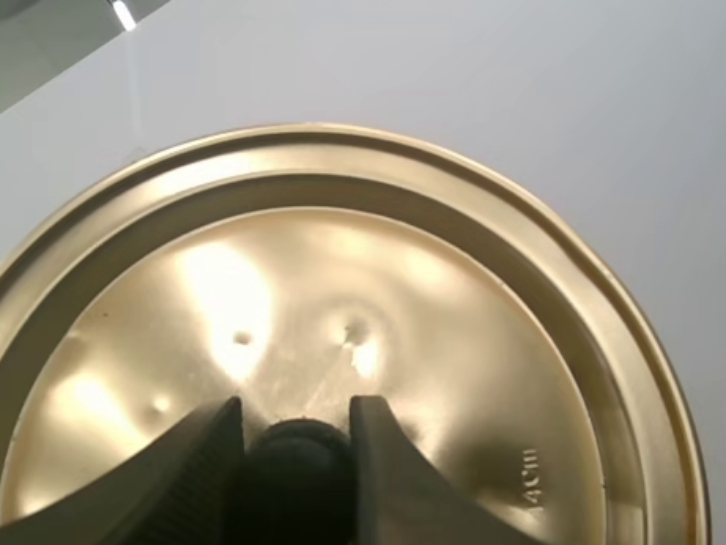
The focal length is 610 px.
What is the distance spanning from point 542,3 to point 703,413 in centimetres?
31.0

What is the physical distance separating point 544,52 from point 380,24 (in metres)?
0.116

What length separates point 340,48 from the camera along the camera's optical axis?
1.332 ft

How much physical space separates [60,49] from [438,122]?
139.8cm

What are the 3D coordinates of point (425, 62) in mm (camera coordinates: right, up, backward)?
(43, 143, -413)

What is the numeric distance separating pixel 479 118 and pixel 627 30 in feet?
0.425

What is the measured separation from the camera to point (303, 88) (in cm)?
40.0

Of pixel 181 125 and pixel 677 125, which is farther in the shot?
pixel 677 125

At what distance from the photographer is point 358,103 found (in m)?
0.403

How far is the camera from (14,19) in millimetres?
1463

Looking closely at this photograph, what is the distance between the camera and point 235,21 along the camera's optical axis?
1.309ft

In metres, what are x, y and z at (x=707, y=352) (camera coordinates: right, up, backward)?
(0.245, -0.056, -0.432)

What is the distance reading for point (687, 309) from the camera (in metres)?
0.430

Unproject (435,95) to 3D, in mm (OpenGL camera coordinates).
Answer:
(49, 120, -412)

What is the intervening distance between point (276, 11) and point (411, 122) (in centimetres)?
11.6

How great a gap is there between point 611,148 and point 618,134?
0.037ft

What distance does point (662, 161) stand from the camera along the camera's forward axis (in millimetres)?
428

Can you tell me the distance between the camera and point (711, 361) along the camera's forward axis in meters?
0.432

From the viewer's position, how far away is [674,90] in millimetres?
432
